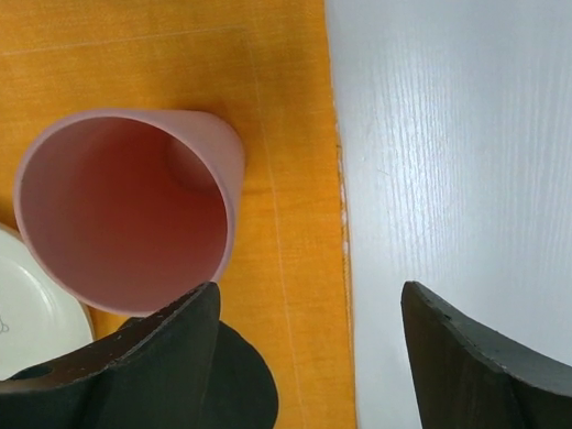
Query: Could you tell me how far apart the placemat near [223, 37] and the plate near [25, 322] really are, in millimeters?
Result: 266 mm.
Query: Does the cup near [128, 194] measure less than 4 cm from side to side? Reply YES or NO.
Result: NO.
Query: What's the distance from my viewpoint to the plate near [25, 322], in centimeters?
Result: 33.3 cm.
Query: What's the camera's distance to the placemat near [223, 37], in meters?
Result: 0.258 m.
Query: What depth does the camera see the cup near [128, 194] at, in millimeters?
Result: 238 mm.
